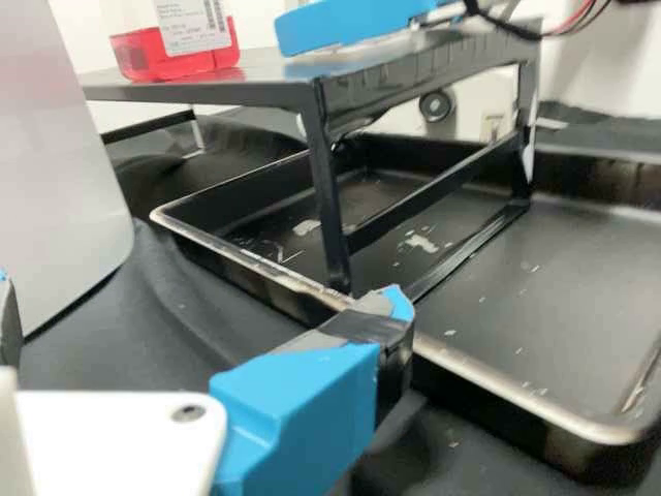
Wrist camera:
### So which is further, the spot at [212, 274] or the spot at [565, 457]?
The spot at [212, 274]

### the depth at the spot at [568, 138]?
0.523 m

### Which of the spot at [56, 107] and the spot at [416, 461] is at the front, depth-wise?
The spot at [416, 461]

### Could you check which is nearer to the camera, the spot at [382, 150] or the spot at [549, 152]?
The spot at [549, 152]

